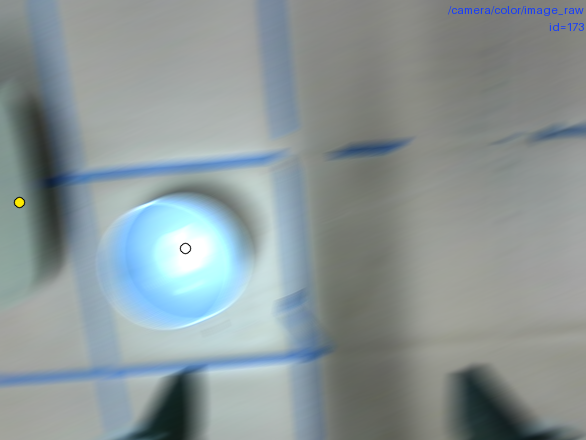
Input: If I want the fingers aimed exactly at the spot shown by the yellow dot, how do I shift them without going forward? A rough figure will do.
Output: left: 310 mm; up: 46 mm
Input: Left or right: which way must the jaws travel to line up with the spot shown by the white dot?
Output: left
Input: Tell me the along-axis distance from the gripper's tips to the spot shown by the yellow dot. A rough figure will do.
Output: 301 mm
